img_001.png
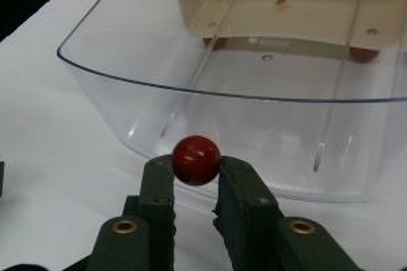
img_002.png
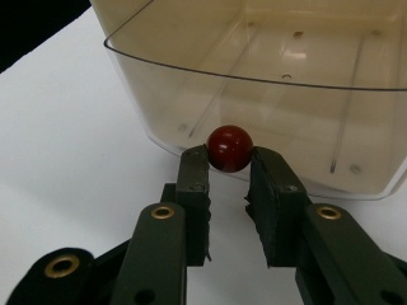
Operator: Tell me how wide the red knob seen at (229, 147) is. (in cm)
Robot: 1.8 centimeters
